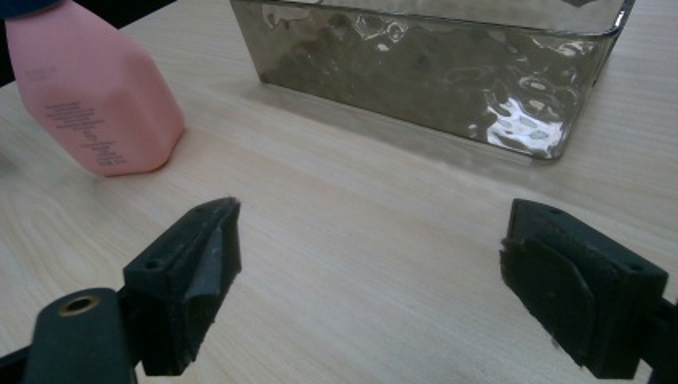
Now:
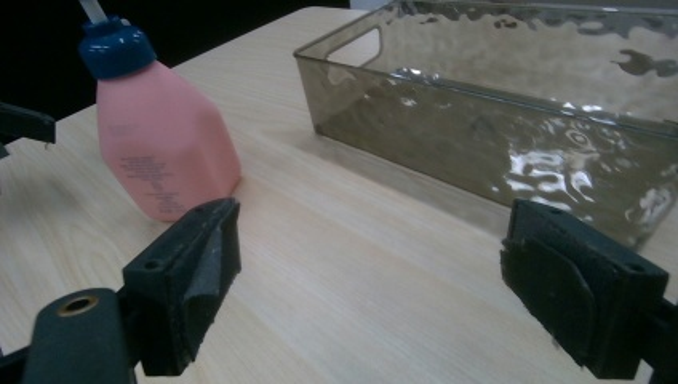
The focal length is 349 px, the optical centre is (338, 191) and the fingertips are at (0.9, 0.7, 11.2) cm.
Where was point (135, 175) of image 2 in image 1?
[64, 125]
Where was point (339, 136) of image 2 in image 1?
[283, 82]
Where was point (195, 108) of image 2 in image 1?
[120, 49]
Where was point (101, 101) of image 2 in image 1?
[12, 43]
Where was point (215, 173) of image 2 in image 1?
[152, 121]
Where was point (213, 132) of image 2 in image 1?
[145, 77]
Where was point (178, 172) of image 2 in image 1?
[109, 118]
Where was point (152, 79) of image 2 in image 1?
[66, 17]
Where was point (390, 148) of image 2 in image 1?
[333, 88]
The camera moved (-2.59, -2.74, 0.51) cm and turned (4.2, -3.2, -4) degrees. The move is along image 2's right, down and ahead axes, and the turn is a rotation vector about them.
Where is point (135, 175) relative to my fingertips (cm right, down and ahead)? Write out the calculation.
Same point in image 1: (64, 125)
Lens distortion: small
Without the rotation = (64, 125) rotated by (-4.2, 3.2, 4) degrees = (101, 136)
Parallax in y = 136 - 175 = -39 px
Pixels from centre = 136 - 191 = -55 px
Depth = (focal length × move down - pixels from centre × move ahead) / parallax = (349 × (-2.74) - (-55) × 0.51) / (-39) = (-956.26 - (-28.05)) / (-39) = -928.21 / (-39) = 23.8 cm
Right of the camera ≈ -14.0 cm
Down from the camera ≈ -1.1 cm
Offset = (right, down, depth) - fingertips = (-14.0, -1.1, 23.8) - (0.9, 0.7, 11.2) = (-14.9, -1.8, 12.6) cm
Between the fingers? no
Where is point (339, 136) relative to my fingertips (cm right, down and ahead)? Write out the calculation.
Same point in image 1: (283, 82)
Lens distortion: small
Without the rotation = (283, 82) rotated by (-4.2, 3.2, 4) degrees = (310, 107)
Parallax in x = 310 - 339 = -29 px
Pixels from centre = 310 - 338 = -28 px
Depth = (focal length × move right - pixels from centre × move ahead) / parallax = (349 × (-2.59) - (-28) × 0.51) / (-29) = (-903.91 - (-14.28)) / (-29) = -889.63 / (-29) = 30.7 cm
Right of the camera = (x - centre x) × depth / focal length = (339 - 338) × 30.7 / 349 = 0.1 cm
Down from the camera = (y - centre y) × depth / focal length = (136 - 191) × 30.7 / 349 = -4.8 cm
Offset = (right, down, depth) - fingertips = (0.1, -4.8, 30.7) - (0.9, 0.7, 11.2) = (-0.8, -5.5, 19.5) cm
Between the fingers? no
